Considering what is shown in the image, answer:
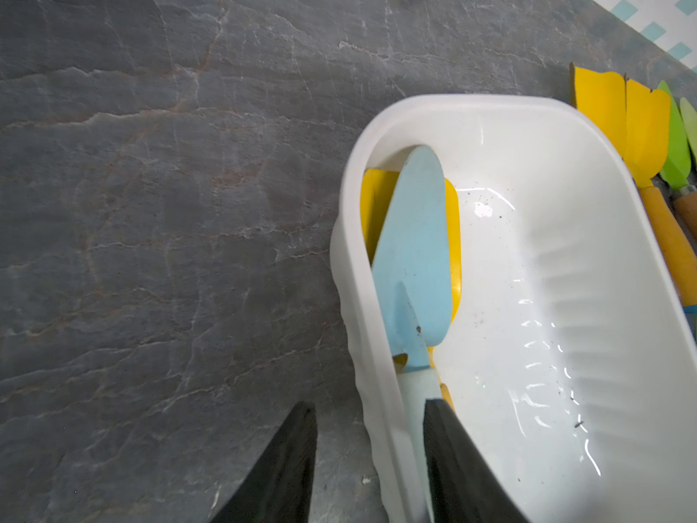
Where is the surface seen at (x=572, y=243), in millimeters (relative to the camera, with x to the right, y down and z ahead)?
(141, -10, 177)

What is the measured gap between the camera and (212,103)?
0.15 m

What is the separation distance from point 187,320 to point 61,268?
0.05m

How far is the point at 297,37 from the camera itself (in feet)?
0.58

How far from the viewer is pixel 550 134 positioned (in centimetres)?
15.3

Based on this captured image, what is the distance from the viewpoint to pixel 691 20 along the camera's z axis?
0.34 metres

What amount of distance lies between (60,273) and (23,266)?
1.2cm

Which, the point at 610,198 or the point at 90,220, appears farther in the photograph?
the point at 610,198

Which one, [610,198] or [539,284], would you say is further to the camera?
[539,284]

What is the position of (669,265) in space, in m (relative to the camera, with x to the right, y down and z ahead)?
(0.272, 0.003, 0.233)

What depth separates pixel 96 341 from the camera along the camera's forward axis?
0.12 metres

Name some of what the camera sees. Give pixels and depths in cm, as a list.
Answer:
- white tub (531, 272): 19.4 cm

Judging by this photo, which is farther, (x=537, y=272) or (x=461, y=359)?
(x=537, y=272)

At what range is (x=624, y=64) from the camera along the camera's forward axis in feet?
1.00

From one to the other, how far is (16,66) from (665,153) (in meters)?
0.47

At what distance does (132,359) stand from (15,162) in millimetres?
89

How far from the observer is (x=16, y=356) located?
4.53 inches

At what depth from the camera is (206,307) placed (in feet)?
0.45
